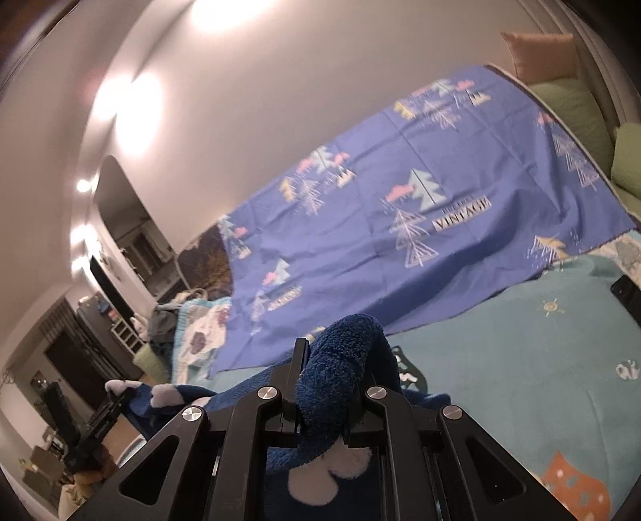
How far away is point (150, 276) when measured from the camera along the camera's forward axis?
3050 mm

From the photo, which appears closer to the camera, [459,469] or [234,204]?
[459,469]

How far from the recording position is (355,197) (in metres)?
0.77

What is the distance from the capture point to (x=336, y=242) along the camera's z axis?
755 mm

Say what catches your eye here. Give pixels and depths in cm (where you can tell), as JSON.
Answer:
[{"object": "thick blue roll", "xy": [337, 361], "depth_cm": 8.9}, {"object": "dark phone", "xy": [629, 297]}]

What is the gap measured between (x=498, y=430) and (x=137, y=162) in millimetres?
2176

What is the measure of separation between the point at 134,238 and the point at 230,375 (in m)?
3.57

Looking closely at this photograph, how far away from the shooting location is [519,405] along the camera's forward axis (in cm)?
17.2

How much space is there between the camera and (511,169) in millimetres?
471

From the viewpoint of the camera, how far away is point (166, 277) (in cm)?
310.0

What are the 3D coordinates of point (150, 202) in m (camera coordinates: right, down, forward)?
(-1.291, -0.597, 1.462)

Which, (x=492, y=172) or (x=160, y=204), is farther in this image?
(x=160, y=204)

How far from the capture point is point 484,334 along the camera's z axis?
290mm

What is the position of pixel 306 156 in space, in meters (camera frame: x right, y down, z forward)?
(-0.074, -0.561, 1.013)

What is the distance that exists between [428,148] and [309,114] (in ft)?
1.83

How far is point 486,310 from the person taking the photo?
340 millimetres

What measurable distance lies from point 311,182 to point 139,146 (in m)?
1.41

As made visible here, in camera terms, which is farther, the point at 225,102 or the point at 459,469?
the point at 225,102
